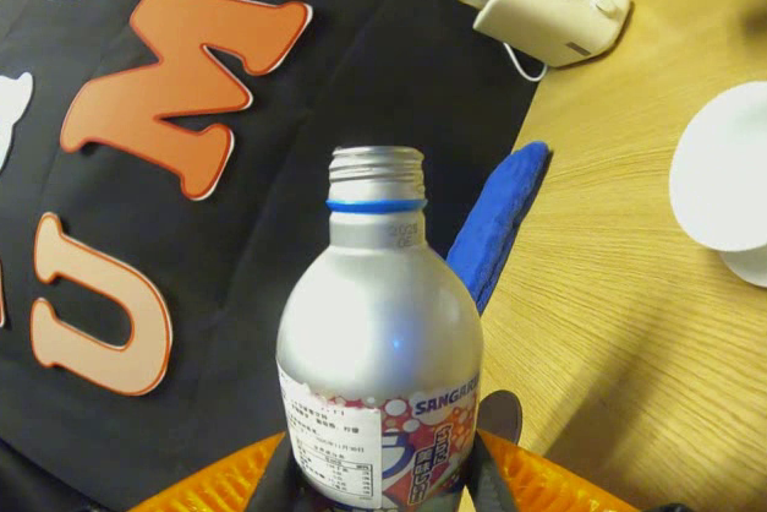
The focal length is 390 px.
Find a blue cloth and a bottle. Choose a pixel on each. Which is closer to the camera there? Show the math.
Blue cloth: at (480, 249), depth ≈ 46.9 cm
Bottle: at (382, 328), depth ≈ 9.3 cm
Compare the depths: 9.3 < 46.9
Closer: bottle
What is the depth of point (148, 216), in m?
0.53
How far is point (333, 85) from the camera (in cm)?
51.2
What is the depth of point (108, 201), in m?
0.52
